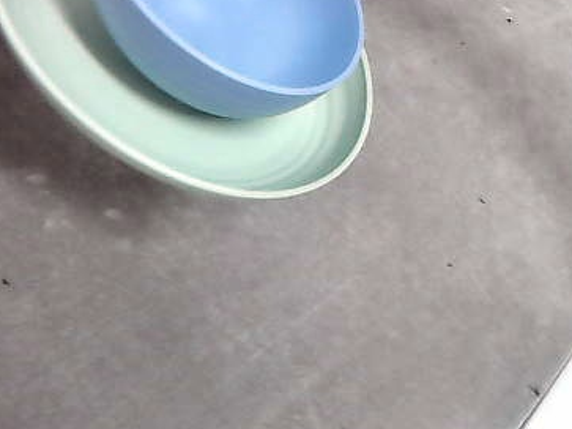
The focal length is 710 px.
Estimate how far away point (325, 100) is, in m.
0.448
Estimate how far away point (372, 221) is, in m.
0.495
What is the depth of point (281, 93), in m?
0.362
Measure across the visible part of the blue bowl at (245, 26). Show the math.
True span ~ 14.1 cm
Edge pixels: (107, 28), (361, 28)
Span in pixels = 361 - 107 = 254 px
